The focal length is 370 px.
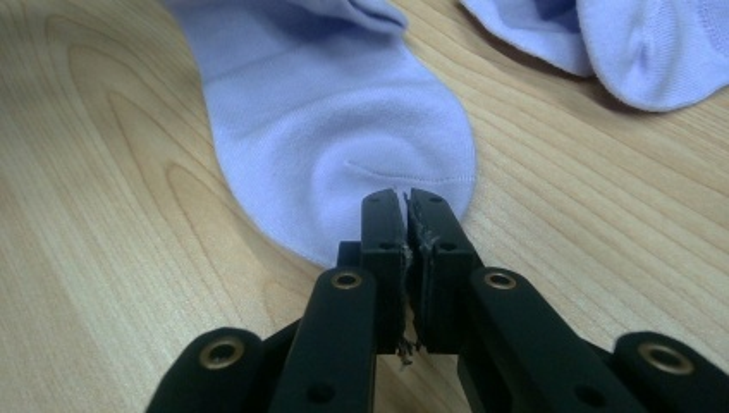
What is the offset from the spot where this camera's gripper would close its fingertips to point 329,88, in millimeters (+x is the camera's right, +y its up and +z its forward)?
(-20, 48, 11)

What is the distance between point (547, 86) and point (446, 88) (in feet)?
0.142

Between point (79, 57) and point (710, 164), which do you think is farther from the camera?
point (79, 57)

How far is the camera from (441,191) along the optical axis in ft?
0.338

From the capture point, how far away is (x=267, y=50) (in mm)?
141

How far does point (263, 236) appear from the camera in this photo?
4.31 inches

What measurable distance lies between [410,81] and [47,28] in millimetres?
172

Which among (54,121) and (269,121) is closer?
(269,121)

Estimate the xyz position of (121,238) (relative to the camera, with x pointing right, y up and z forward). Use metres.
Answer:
(-0.078, -0.010, 0.119)

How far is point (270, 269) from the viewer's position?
0.364ft

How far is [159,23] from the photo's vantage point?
0.168 metres

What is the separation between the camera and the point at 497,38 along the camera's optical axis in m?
0.152

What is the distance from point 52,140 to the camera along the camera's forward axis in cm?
13.9

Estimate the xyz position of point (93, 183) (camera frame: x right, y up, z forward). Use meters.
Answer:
(-0.094, 0.008, 0.130)

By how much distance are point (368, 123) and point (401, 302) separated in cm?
5.7

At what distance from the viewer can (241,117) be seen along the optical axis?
0.399 feet

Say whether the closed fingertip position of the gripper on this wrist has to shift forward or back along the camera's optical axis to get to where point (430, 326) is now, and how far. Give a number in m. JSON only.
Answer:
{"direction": "back", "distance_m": 0.037}

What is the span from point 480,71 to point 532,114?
27 millimetres

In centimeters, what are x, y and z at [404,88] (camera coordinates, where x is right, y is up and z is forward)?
(1.3, 3.7, 11.6)

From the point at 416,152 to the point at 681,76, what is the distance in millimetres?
103

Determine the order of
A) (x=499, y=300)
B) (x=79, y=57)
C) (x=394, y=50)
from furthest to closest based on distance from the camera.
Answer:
(x=79, y=57), (x=394, y=50), (x=499, y=300)

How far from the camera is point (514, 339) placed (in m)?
0.054

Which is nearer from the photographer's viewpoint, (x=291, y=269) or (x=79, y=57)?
(x=291, y=269)

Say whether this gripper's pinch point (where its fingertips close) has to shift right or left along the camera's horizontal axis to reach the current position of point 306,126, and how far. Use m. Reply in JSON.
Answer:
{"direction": "left", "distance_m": 0.025}

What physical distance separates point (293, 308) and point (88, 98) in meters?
0.123

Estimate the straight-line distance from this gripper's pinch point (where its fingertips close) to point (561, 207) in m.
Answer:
0.054

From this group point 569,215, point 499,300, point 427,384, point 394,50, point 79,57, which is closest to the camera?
point 499,300
